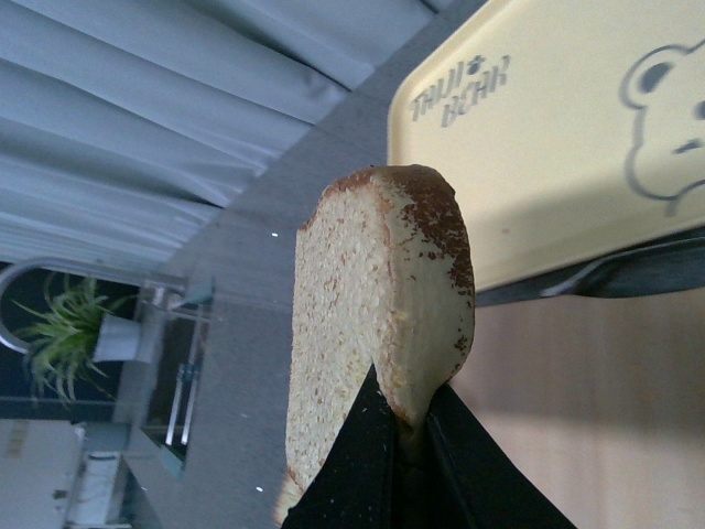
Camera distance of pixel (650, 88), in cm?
20.7 cm
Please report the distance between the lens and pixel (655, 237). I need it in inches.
7.5 in
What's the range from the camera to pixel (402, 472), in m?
0.077 m
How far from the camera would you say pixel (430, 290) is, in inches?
3.2 in
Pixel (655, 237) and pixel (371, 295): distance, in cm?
16.3 cm
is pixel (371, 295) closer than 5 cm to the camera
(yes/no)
No
